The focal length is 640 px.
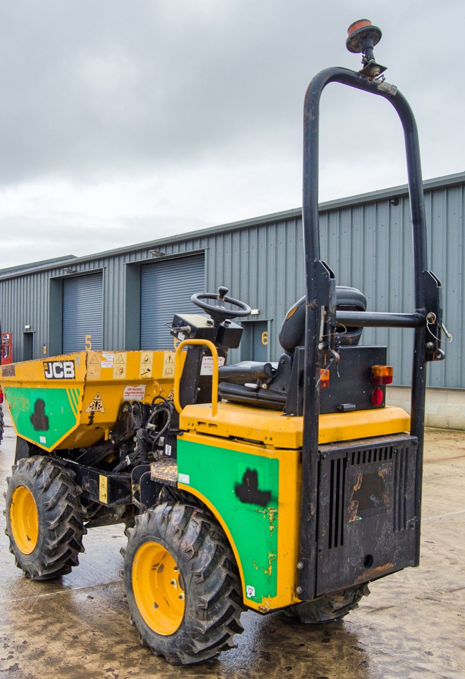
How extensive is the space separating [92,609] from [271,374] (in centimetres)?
195

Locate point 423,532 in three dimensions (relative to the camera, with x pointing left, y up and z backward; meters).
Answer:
(-1.67, -1.69, -5.58)

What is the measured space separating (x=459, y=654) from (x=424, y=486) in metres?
4.32

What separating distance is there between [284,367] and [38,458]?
7.12ft

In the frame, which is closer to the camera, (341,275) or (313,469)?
(313,469)

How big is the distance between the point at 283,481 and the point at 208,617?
0.75 m

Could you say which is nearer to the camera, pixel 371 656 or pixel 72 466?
pixel 371 656

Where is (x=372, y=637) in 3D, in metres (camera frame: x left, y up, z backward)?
(-0.77, -1.64, -3.50)

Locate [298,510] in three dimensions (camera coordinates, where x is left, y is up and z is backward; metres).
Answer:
(-0.28, -0.73, -2.73)

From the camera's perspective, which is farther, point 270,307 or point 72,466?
point 270,307

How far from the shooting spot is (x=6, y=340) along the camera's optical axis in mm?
26768

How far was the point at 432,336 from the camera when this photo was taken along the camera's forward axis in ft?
10.3

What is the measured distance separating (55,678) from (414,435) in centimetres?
208

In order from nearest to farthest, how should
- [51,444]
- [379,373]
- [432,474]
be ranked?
[379,373], [51,444], [432,474]

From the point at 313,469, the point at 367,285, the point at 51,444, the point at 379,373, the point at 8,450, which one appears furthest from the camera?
the point at 367,285

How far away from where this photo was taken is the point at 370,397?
126 inches

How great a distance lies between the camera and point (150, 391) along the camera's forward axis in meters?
4.33

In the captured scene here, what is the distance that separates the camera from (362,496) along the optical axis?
2.94 meters

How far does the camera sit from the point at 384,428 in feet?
10.4

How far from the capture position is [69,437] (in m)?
4.20

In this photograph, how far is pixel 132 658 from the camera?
3157 millimetres

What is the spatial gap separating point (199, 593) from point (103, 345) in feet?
65.0

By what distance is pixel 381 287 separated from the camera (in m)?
13.5
